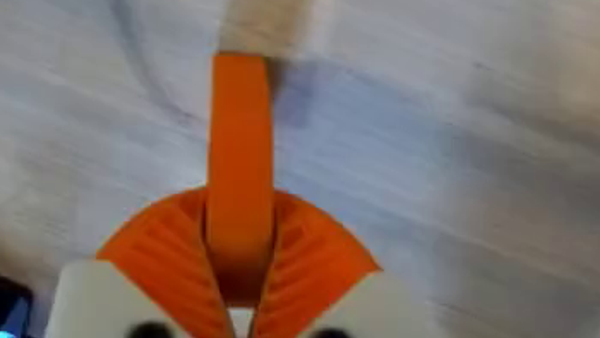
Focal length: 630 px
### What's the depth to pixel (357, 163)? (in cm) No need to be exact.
25 centimeters

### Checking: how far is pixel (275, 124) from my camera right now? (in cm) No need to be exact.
25 centimeters

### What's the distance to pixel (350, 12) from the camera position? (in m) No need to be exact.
0.22 meters

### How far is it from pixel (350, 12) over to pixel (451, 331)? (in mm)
160 millimeters

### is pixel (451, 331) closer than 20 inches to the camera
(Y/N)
Y

